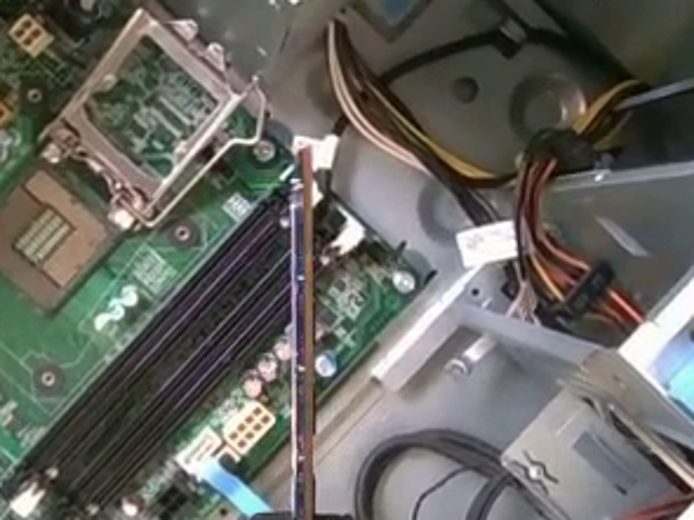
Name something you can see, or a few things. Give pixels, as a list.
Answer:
- ram (302,335)

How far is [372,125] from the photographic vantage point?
353 mm

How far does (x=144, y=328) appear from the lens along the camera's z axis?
338 mm

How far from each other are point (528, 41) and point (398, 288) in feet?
0.350

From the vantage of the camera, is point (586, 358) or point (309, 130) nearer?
point (586, 358)

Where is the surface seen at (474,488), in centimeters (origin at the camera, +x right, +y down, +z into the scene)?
(5.0, 9.1, 37.5)

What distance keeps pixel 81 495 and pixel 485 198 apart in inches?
7.45

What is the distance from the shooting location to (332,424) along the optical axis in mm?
368

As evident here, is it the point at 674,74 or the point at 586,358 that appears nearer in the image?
the point at 586,358

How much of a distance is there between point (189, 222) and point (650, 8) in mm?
170

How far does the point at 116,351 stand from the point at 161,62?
109 millimetres

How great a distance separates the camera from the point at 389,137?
357 millimetres

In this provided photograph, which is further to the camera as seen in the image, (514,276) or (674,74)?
(514,276)

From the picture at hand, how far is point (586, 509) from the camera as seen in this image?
32.5cm

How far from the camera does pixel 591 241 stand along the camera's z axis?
33.4cm

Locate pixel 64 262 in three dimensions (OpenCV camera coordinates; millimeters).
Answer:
(-105, 1, 336)

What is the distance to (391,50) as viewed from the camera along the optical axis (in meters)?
0.362

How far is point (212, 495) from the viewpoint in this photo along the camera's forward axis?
350 millimetres
